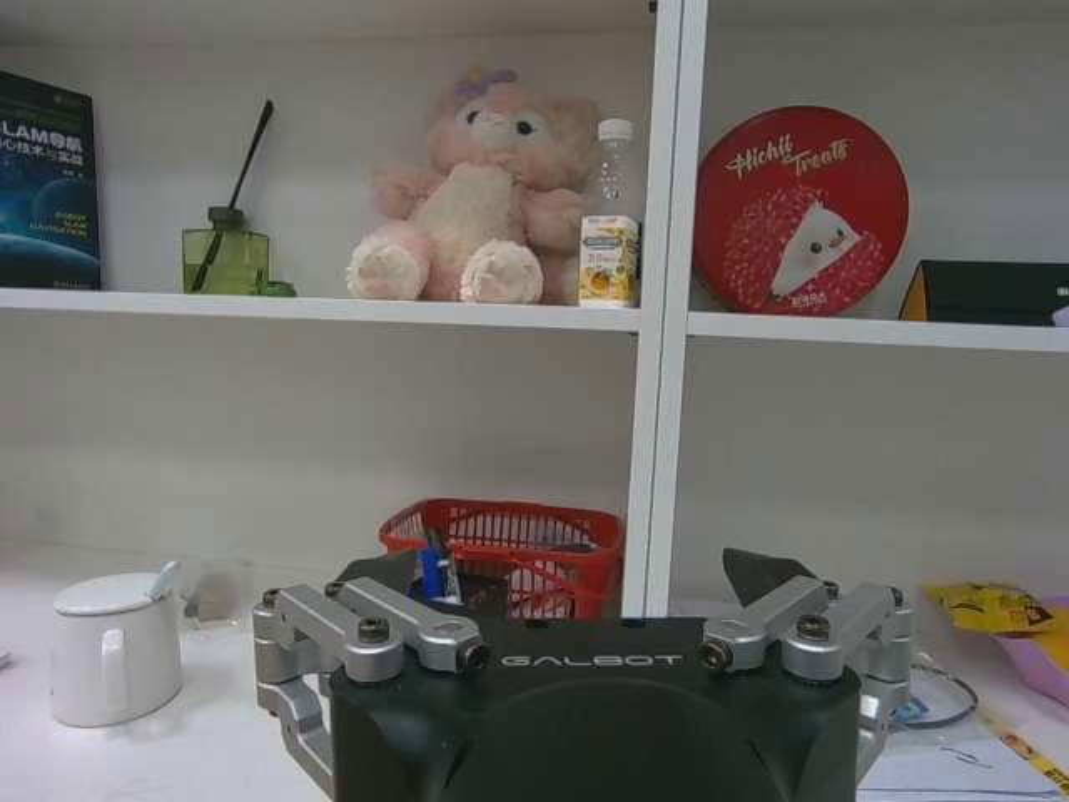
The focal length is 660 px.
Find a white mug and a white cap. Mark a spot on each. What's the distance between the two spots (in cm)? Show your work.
White mug: at (117, 659), depth ≈ 48.5 cm
White cap: at (613, 129), depth ≈ 60.9 cm
Difference across the image ≈ 58.8 cm
Depth difference = 60.9 − 48.5 = 12.4 cm
Total distance = √(difference across the image² + depth difference²) = √(58.8² + 12.4²) = 60.1 cm
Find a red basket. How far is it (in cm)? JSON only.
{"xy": [543, 577], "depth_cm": 61.8}
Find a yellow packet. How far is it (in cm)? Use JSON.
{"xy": [981, 609], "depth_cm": 64.8}
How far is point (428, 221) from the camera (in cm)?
66.1
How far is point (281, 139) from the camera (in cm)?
80.6
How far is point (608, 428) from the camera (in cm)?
78.4
